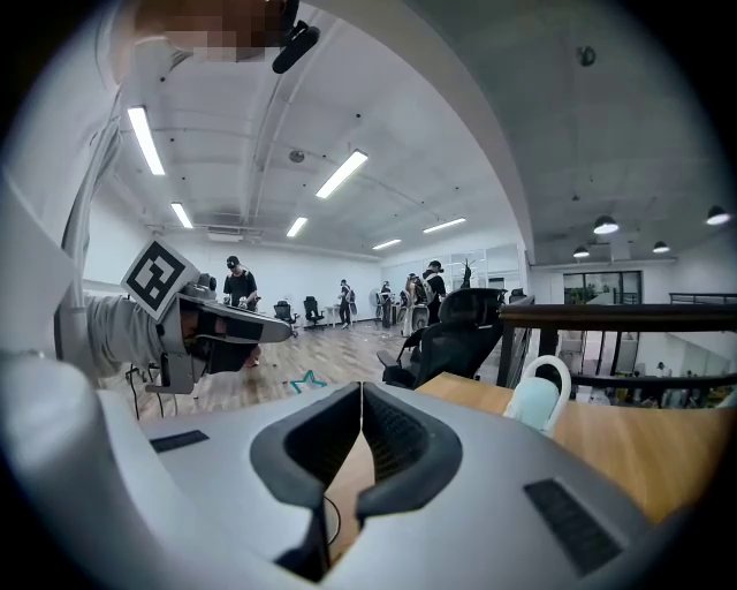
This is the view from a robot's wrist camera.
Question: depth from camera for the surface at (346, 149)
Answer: 2.447 m

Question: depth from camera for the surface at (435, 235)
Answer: 5.386 m

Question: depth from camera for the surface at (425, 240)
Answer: 5.611 m

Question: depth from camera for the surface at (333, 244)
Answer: 5.707 m

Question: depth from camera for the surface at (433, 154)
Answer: 2.587 m

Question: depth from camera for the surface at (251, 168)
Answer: 2.258 m

